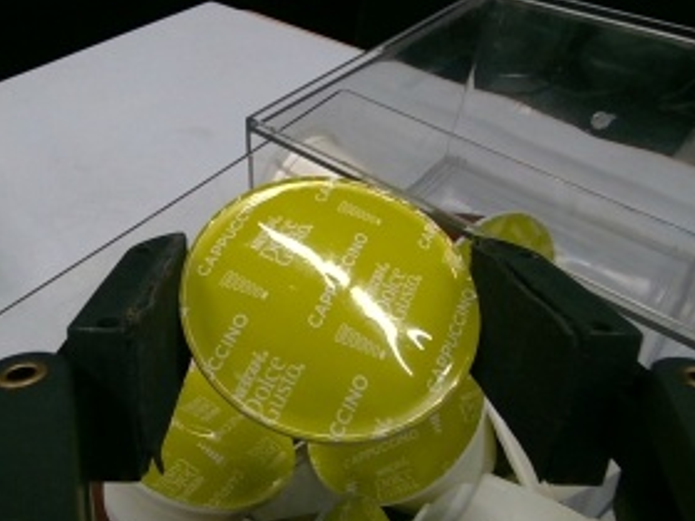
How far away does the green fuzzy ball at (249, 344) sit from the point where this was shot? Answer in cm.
Green fuzzy ball not found.
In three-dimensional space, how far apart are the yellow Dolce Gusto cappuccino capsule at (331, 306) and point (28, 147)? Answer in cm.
34.5 cm.
